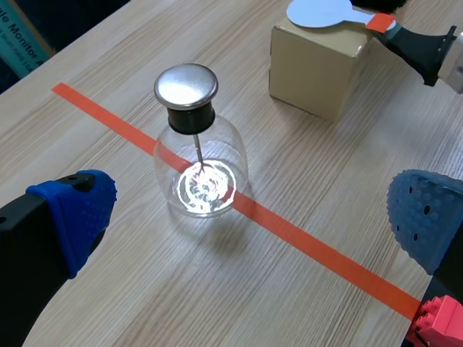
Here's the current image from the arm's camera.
Width-wise, the metal cap comes in at 5 centimeters.
The real-world distance between the metal cap at pixel [185, 86] and the cardboard box at pixel [314, 61] is approximately 18 centimeters.
Judging by eye, the metal cap is 26 centimeters from the camera.
